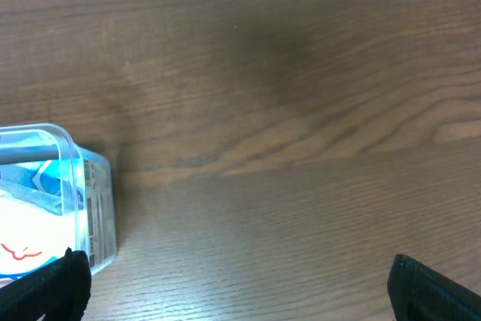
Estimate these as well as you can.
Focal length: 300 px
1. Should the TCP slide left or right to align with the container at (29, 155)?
Left.
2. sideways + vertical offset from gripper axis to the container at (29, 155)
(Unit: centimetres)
19.0 centimetres left, 3.2 centimetres down.
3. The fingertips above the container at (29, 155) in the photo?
No.
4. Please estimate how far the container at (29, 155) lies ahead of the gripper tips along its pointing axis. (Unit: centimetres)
About 17.7 centimetres.
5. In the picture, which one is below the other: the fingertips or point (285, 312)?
Point (285, 312).
